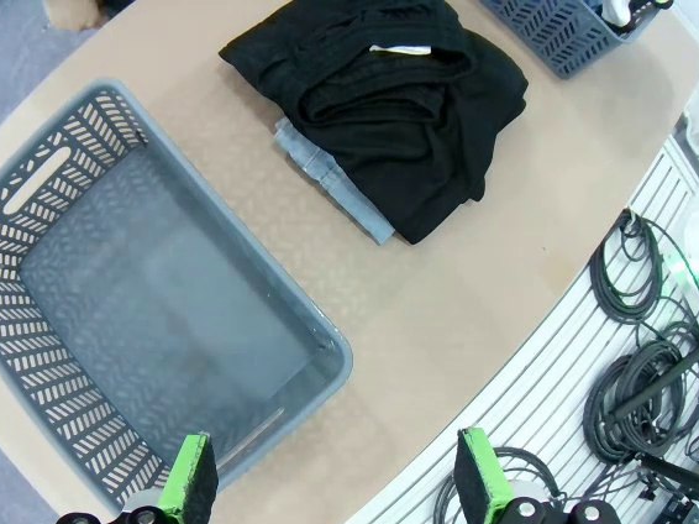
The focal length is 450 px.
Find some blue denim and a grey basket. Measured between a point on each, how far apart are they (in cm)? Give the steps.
Blue denim: at (314, 160), depth ≈ 40.6 cm
Grey basket: at (135, 314), depth ≈ 41.0 cm
Gap across the image ≈ 22.8 cm
Depth gap = 41.0 - 40.6 = 0.4 cm
Straight-line distance = √(gap across the image² + depth gap²) = √(22.8² + 0.4²) = 22.8 cm
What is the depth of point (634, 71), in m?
0.473
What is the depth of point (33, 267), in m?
0.401
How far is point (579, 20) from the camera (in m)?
0.356
